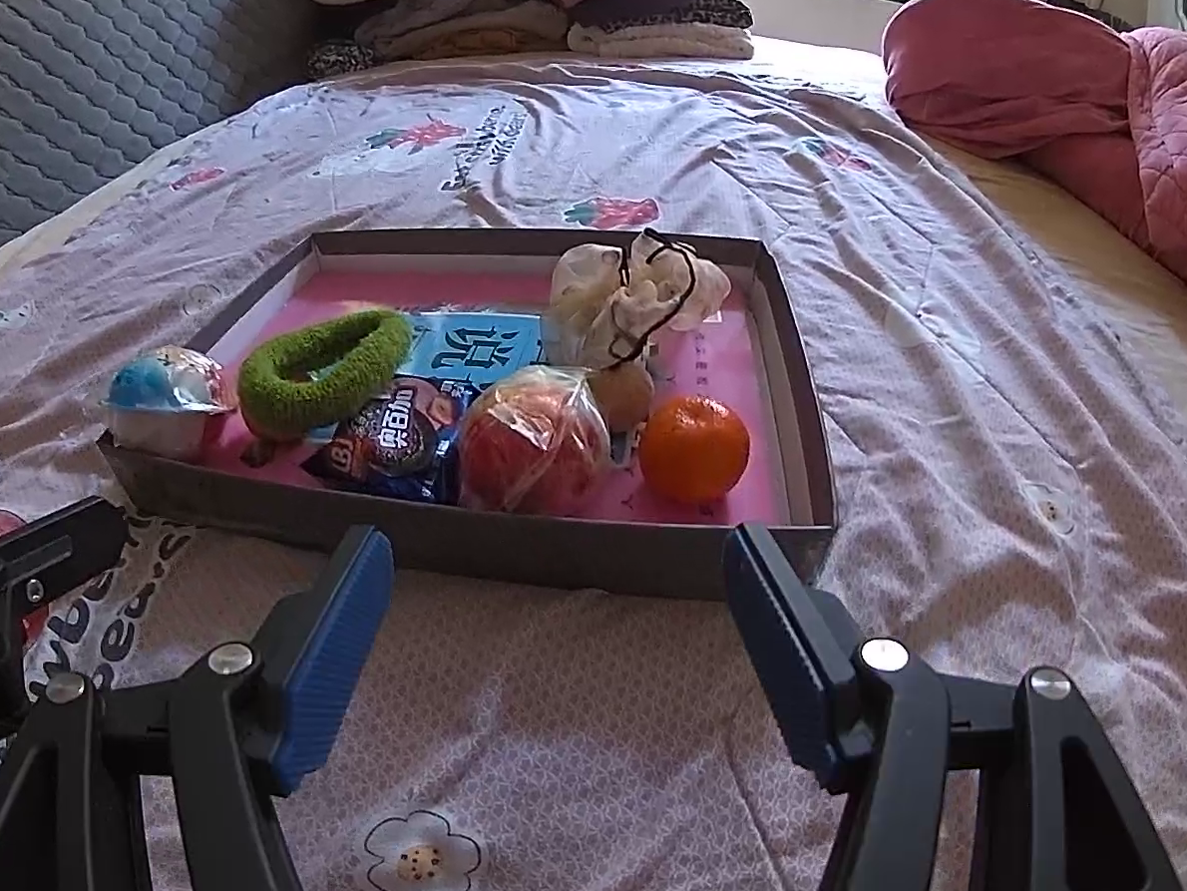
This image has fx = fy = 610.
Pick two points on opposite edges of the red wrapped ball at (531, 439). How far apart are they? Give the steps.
True size ≈ 5.0 cm
Opposite edges: (461, 439), (610, 439)
Size in pixels = 610 − 461 = 149 px
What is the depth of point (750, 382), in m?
0.279
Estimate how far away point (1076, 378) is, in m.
0.259
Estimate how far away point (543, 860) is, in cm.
12.6
